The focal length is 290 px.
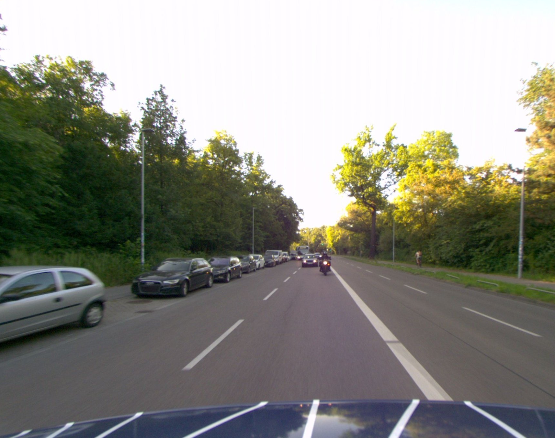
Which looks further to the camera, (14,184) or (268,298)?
(14,184)

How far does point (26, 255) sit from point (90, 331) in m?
7.59

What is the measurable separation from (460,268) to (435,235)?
8434 mm

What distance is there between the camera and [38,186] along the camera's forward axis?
13367 millimetres

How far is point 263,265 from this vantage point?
98.3ft

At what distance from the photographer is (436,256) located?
1058 inches

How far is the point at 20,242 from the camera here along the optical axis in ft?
43.1

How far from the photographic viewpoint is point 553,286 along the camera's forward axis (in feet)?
40.5

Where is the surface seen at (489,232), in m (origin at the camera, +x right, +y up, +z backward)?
(16.00, -0.91, -20.16)

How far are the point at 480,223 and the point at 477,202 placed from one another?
1620 mm

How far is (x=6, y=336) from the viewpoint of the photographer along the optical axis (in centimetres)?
550

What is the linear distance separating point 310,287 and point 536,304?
8.71 metres

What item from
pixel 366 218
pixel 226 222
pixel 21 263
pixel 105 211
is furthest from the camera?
pixel 366 218

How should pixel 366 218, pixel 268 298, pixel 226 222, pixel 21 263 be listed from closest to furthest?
pixel 268 298
pixel 21 263
pixel 226 222
pixel 366 218

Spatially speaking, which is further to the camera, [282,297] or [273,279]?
[273,279]

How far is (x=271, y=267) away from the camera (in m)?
32.3

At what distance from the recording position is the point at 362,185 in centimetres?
4369

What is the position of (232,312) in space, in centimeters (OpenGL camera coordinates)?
(-127, -280, -879)

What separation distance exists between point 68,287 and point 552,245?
20971 millimetres

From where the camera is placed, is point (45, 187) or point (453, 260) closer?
point (45, 187)

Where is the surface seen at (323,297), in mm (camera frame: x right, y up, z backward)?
(1717, -2847, -10275)

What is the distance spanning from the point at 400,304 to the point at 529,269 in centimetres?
1380

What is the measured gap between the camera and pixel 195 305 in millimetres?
10514
